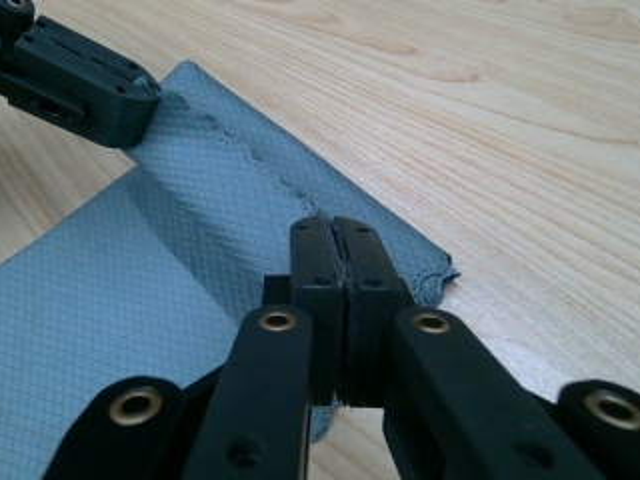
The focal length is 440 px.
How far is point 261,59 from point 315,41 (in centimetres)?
2.9

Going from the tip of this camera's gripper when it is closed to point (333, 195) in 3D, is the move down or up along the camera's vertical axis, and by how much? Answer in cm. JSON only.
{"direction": "up", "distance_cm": 2.0}

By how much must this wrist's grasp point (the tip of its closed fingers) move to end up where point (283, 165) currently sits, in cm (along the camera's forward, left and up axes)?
(2.3, 1.4, 3.0)

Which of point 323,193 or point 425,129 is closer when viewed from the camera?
point 323,193

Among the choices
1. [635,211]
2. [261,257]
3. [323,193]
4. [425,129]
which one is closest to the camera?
[261,257]

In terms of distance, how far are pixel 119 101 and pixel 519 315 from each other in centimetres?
13.7

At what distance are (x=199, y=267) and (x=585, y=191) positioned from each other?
0.455ft

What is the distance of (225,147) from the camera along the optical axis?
0.132 m

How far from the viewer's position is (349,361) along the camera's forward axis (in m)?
0.077

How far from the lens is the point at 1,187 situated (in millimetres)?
186

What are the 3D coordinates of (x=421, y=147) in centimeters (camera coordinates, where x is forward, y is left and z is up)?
(17.6, -4.0, 3.7)

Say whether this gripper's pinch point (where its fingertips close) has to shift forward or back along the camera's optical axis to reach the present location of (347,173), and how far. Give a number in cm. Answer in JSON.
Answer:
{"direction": "forward", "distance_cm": 6.0}

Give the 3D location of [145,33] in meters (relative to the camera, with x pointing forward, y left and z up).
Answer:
(0.240, 0.100, 0.118)

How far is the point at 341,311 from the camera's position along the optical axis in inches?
2.97

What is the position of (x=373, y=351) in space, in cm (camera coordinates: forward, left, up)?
(7.6, -0.9, -1.9)

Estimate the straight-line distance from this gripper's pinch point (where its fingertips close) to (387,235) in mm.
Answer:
22

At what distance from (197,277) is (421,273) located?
7.6cm

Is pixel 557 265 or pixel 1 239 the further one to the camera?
pixel 1 239

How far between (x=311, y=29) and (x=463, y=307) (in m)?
0.165

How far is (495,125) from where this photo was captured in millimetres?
179

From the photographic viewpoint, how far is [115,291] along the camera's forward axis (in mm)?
153

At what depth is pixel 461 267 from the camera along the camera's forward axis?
147 millimetres

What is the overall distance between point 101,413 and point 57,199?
0.518 ft

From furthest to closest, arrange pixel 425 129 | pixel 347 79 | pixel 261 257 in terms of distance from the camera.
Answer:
pixel 347 79, pixel 425 129, pixel 261 257

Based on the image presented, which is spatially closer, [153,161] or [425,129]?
[153,161]

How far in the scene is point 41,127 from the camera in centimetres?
20.6

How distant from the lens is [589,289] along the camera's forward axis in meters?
0.140
